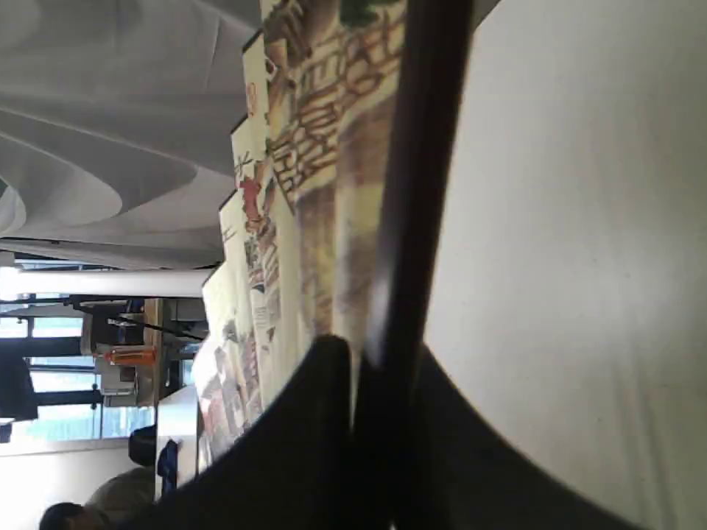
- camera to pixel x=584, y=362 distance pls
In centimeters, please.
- I'd say 34.5 centimeters.
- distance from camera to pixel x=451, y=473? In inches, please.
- It's roughly 2.9 inches from the lens.
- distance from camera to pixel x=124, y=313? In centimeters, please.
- It's roughly 341.4 centimeters from the lens.
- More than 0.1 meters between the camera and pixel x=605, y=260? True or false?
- true
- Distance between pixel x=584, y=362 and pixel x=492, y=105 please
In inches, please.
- roughly 7.0 inches
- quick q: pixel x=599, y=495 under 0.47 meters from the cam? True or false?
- true
